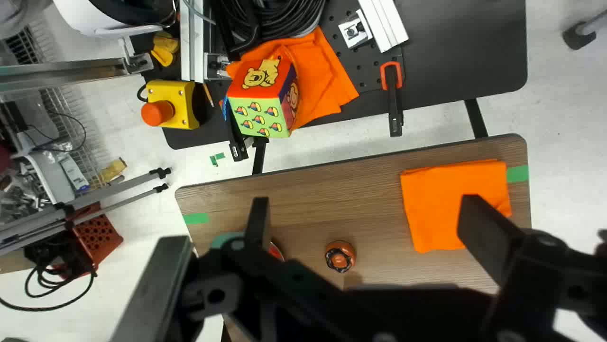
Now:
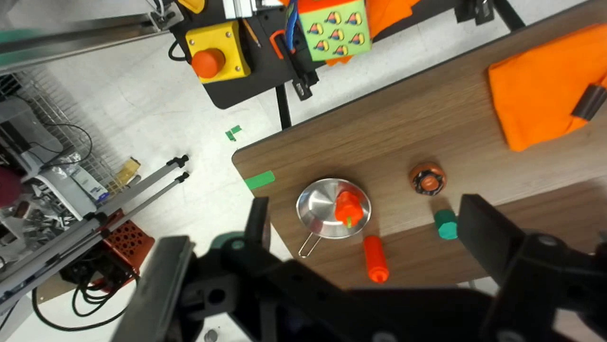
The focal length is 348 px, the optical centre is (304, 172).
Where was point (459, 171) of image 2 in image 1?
[368, 257]
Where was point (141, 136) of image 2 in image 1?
[133, 141]
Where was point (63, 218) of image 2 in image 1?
[40, 200]
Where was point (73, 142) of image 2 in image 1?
[69, 132]
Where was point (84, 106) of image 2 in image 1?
[89, 101]
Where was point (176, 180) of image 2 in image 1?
[154, 189]
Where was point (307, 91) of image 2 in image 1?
[241, 154]
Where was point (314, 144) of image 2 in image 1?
[248, 198]
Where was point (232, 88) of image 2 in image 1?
[183, 134]
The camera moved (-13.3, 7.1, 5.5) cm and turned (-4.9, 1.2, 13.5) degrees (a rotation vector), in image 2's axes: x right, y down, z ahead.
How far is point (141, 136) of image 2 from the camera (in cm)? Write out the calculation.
Match in image 1: (133, 141)
Lens distortion: small
Corrected for the turn = (133, 141) rotated by (4.9, -1.2, -13.5) degrees = (117, 153)
Shift in x = 117 - 141 = -24 px
Pixels from centre = 117 - 304 = -187 px
Depth = (focal length * move right - pixels from centre * move ahead) / shift = (348 * (-13.3) - (-187) * 5.5) / (-24) = (-4628.4 - (-1028.5)) / (-24) = -3599.9 / (-24) = 150.0 cm
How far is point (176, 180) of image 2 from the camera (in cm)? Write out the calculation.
Match in image 1: (154, 189)
Lens distortion: small
Corrected for the turn = (154, 189) rotated by (4.9, -1.2, -13.5) degrees = (151, 195)
Shift in x = 151 - 176 = -25 px
Pixels from centre = 151 - 304 = -153 px
Depth = (focal length * move right - pixels from centre * move ahead) / shift = (348 * (-13.3) - (-153) * 5.5) / (-25) = (-4628.4 - (-841.5)) / (-25) = -3786.9 / (-25) = 151.5 cm
